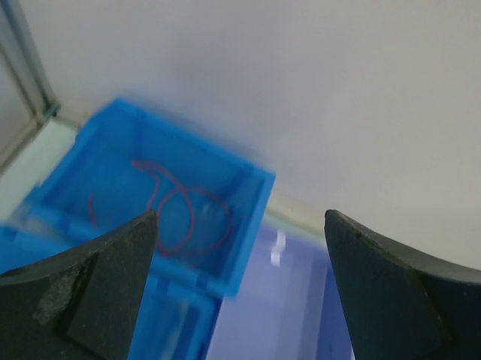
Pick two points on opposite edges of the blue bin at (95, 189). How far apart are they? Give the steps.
Real size ≈ 23.5 cm
Opposite edges: (67, 154), (254, 238)
Apparent size = sqrt((254 - 67)^2 + (238 - 154)^2) = 205 px
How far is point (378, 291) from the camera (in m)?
0.091
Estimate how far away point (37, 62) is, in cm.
35.4
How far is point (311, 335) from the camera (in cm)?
39.4
